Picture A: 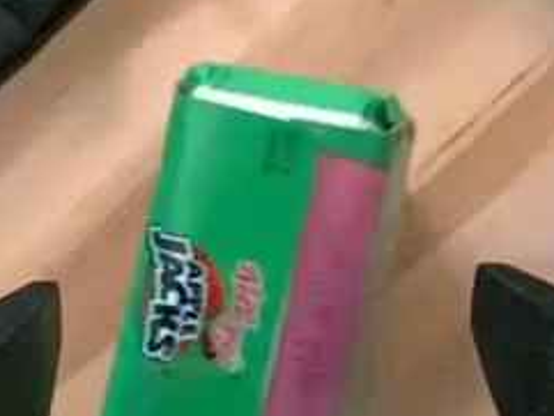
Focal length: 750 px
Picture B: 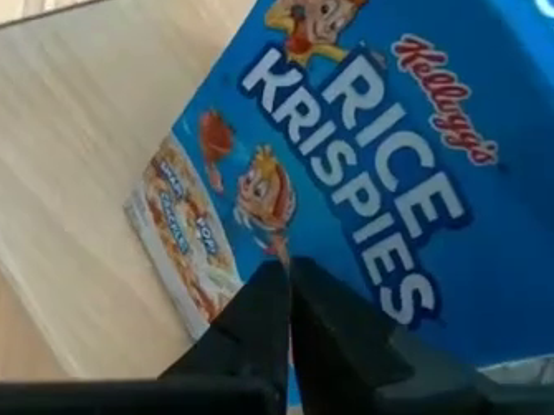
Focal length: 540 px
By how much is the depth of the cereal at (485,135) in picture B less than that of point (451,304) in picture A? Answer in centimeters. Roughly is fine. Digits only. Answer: 15
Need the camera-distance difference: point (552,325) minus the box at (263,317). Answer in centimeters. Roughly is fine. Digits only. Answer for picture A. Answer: -4
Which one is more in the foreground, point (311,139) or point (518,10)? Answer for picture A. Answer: point (311,139)
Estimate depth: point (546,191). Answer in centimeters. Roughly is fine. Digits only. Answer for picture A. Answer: 23
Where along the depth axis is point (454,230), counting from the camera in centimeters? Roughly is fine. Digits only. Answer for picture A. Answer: 23
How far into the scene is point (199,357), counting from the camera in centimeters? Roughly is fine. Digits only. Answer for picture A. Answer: 13
